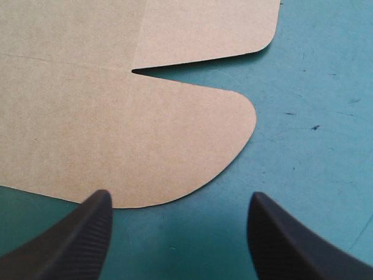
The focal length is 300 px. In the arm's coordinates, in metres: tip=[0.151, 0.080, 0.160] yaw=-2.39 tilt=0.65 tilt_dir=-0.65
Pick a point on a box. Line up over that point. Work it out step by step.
Box: at (104, 122)
Spot straight below the gripper: (192, 215)
Error right in the image ≈ -0.064 m
Error up in the image ≈ 0.064 m
Image right, in the arm's axes = (cos(yaw), sin(yaw)) = (cos(-2.39), sin(-2.39)) = (-0.731, -0.683)
Image up, in the arm's axes = (-sin(yaw), cos(yaw)) = (0.683, -0.731)
Move = error right * image right + error up * image up = -0.064 * (-0.731, -0.683) + 0.064 * (0.683, -0.731) = (0.090, -0.003) m
New position = tip + move = (0.151, 0.080) + (0.090, -0.003) = (0.241, 0.077) m
Distance to move = sqrt(0.090^2 + (-0.003)^2) = 0.090 m
Lined up to begin with (within 0.02 m)? 0.090 >= 0.02, so no
